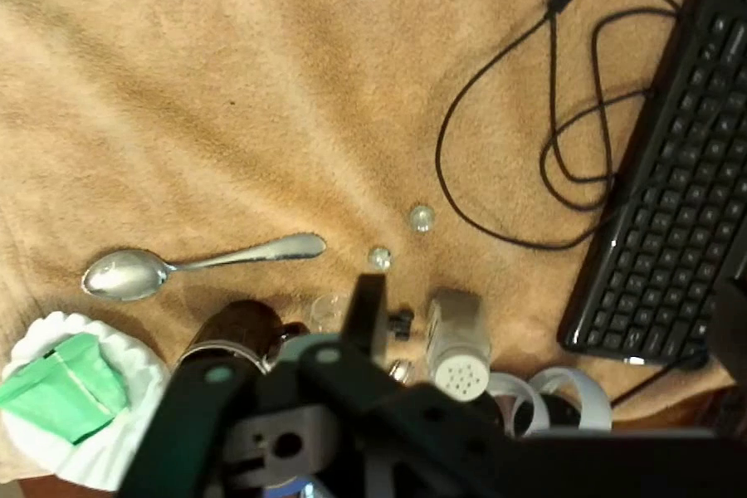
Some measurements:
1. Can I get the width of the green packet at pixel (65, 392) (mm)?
roughly 80 millimetres
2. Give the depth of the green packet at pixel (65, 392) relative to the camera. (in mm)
roughly 512 millimetres
